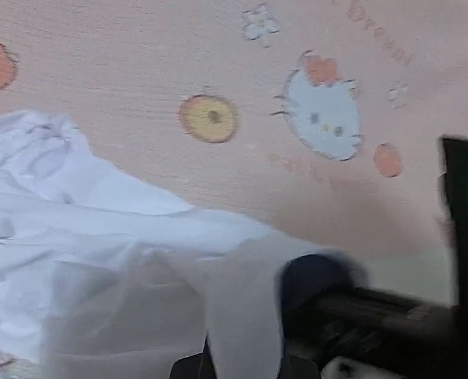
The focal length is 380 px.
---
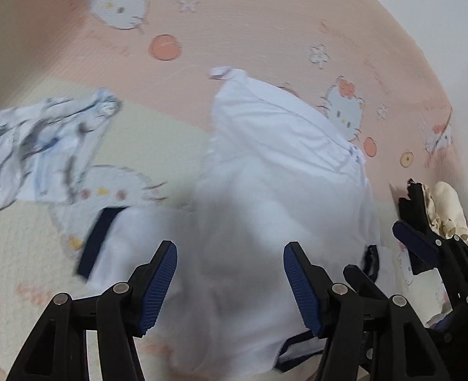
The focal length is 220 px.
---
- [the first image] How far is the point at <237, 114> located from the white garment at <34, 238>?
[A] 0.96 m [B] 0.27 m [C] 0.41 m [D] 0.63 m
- B
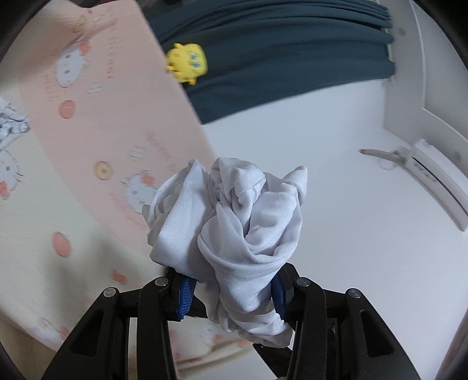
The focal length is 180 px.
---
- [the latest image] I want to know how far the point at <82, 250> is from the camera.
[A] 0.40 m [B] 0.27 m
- B
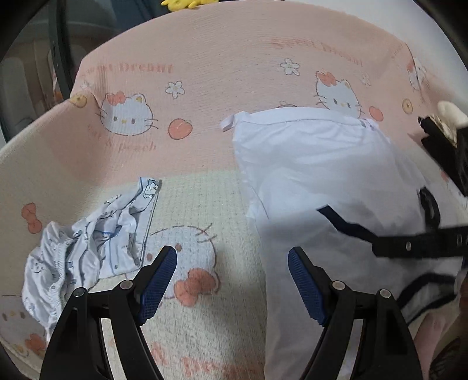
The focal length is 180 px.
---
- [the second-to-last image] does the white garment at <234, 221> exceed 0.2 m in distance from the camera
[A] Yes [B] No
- B
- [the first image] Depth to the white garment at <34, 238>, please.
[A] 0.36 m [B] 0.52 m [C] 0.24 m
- C
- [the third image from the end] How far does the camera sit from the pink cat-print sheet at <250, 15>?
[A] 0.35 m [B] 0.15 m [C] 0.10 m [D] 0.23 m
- A
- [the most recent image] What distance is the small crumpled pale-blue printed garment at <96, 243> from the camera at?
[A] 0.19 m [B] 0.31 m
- A
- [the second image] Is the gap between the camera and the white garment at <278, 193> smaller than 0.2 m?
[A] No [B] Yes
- A
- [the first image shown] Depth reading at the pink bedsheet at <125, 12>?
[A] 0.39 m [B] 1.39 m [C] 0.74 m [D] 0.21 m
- A
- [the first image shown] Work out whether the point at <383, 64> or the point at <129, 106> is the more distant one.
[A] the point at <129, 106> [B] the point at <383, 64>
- B
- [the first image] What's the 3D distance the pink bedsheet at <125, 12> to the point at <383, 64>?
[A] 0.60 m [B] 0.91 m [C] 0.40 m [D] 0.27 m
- C
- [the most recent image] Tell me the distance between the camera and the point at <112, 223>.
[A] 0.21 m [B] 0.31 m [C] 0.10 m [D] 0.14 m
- A
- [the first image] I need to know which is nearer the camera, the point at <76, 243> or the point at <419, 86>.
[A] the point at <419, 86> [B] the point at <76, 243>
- B
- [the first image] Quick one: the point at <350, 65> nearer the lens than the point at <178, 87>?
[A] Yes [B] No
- B
